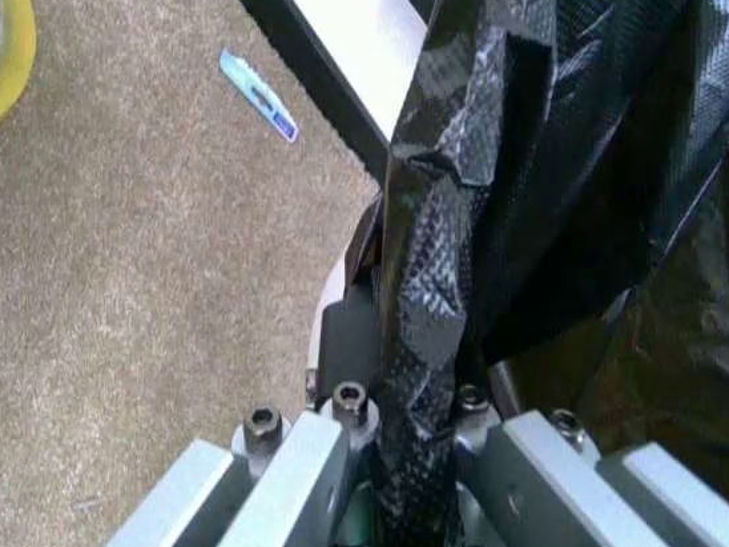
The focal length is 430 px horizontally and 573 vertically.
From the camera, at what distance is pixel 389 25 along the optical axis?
46.2 centimetres

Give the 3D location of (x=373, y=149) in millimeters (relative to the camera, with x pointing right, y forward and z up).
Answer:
(11, 600, 127)

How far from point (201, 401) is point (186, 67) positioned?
24.2 cm

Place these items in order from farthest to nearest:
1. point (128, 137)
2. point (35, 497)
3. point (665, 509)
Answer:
point (128, 137) → point (35, 497) → point (665, 509)

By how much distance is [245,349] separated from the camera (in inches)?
17.55

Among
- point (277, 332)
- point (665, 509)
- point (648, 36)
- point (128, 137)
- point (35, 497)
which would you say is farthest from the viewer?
point (277, 332)

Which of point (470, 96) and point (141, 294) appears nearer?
point (470, 96)

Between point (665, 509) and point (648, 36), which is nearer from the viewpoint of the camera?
point (665, 509)

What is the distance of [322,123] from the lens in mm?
554

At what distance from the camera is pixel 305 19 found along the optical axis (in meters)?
0.479

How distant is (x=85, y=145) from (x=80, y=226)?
0.050 m

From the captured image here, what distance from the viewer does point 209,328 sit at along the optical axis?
1.365 feet

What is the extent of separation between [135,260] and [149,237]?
0.020 m

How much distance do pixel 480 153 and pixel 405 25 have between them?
40.3cm

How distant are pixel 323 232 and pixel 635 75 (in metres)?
0.437

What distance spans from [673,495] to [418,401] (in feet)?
0.145

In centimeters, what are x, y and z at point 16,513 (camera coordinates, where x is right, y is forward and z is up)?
(-24.7, 28.9, -12.7)

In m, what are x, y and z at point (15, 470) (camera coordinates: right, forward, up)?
(-0.248, 0.290, -0.105)

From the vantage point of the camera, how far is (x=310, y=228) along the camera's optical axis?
527mm

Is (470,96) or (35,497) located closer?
(470,96)

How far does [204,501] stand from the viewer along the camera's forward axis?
7.1 centimetres

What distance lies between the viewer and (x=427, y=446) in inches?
3.51

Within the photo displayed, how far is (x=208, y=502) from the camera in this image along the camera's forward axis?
7.2 centimetres
